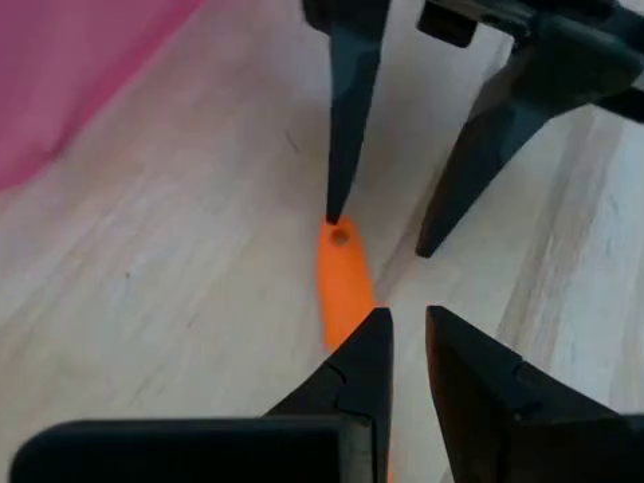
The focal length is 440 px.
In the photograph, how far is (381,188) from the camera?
171 millimetres

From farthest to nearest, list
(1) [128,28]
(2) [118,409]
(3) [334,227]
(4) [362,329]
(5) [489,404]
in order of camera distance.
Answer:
(1) [128,28] > (3) [334,227] > (2) [118,409] > (4) [362,329] > (5) [489,404]

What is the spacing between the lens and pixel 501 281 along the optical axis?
161 mm

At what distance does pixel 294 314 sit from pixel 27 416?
82 mm

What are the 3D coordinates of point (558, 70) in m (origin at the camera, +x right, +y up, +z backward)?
(0.067, 0.049, -0.118)

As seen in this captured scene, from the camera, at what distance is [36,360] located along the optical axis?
0.139 m

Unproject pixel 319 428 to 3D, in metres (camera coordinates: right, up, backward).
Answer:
(0.000, -0.015, -0.035)

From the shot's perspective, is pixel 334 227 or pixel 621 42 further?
pixel 334 227

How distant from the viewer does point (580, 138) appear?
0.190 m

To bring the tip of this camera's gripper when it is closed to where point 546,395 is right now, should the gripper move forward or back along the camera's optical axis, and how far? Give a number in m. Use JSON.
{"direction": "back", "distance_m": 0.048}

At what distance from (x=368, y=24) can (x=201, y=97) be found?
8.2cm

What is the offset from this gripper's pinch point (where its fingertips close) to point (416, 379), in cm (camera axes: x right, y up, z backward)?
(1.2, -2.7, -3.8)

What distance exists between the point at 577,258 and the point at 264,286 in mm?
125

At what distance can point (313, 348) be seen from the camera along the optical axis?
147 mm

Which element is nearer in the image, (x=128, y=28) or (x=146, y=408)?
(x=146, y=408)

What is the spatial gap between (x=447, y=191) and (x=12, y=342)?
0.142 m

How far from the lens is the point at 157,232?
157 mm

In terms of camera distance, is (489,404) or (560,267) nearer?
(489,404)

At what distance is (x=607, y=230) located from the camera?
17.4 centimetres

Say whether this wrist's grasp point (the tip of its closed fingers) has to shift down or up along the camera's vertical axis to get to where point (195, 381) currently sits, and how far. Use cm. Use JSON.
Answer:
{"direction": "down", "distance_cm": 2.4}

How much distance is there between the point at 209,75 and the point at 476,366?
0.528 ft

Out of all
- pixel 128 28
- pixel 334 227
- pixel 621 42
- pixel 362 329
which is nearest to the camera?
pixel 362 329

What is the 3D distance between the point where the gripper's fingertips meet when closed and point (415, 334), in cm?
4.7

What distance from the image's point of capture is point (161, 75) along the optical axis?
18.1 centimetres

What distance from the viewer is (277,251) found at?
0.519 ft

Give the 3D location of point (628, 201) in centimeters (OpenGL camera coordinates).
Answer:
(13.6, 1.8, -18.0)

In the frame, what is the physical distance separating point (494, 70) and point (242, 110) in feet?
0.390
